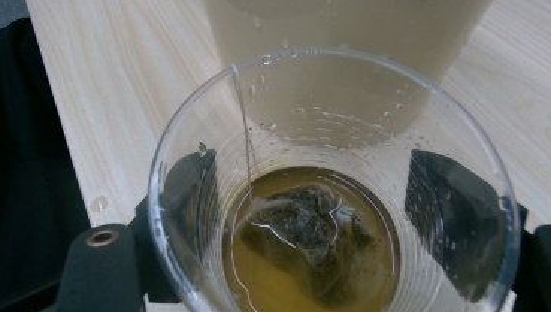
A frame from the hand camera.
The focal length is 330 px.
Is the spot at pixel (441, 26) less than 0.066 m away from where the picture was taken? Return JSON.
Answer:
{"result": false}
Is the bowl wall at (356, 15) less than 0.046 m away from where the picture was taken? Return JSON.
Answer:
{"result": false}
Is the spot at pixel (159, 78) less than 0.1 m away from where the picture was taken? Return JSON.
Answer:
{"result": false}
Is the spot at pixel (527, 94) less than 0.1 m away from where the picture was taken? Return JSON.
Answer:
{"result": false}
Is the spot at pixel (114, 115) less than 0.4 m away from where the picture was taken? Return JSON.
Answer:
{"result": true}
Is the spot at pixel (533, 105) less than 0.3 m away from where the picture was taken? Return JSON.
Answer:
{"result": true}
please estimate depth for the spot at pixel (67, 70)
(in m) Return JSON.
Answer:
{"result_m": 0.210}
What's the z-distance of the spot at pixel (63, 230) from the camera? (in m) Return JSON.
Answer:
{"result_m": 0.229}
